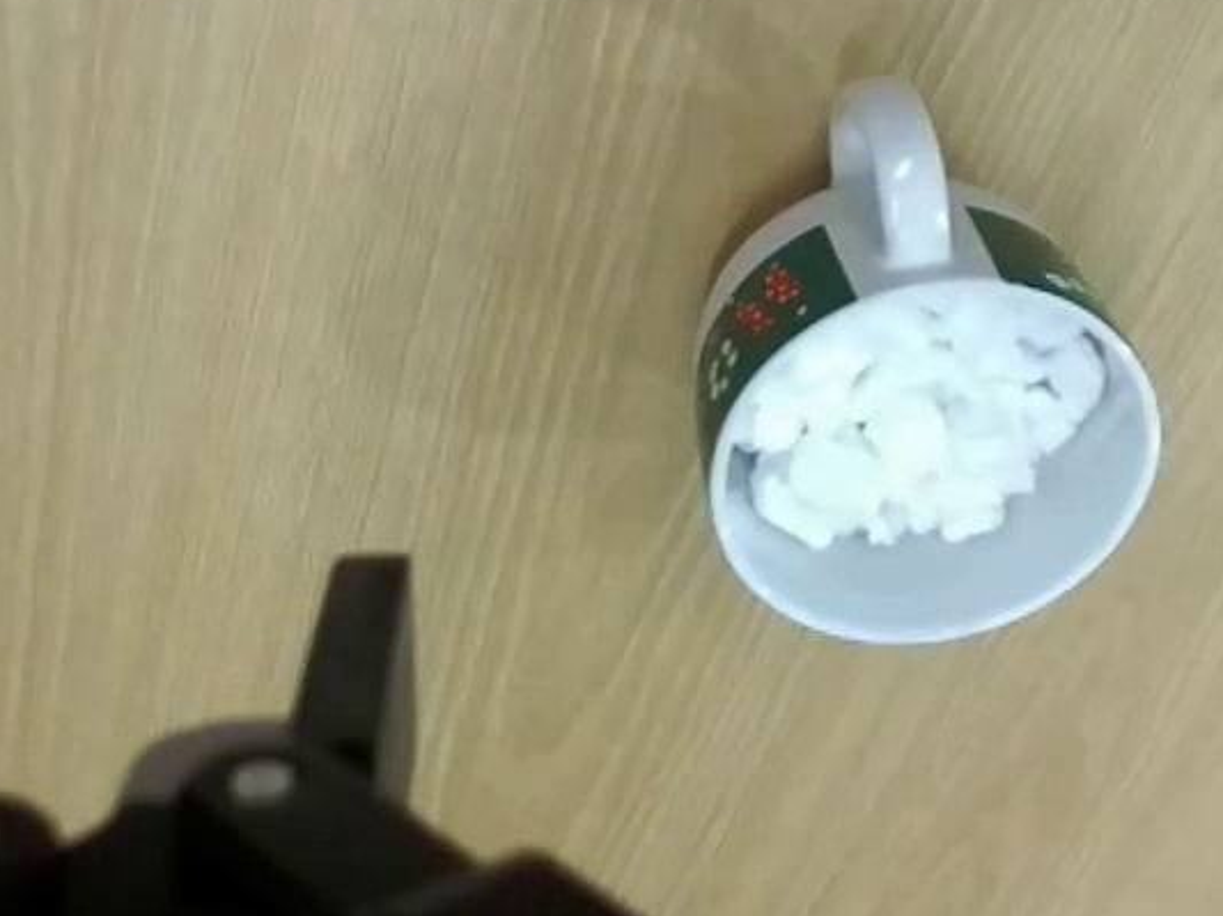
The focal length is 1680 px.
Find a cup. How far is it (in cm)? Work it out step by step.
Position in the image: (893, 233)
Edge pixels: (725, 556), (1058, 247)
Apparent size = sqrt((1058 - 725)**2 + (556 - 247)**2) = 454 px
Real size ~ 12.1 cm
Depth = focal length * real size / apparent size = 1680 * 12.1 / 454 = 44.8 cm
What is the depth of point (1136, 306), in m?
0.52
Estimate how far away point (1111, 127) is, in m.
0.49
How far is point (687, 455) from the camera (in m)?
0.55
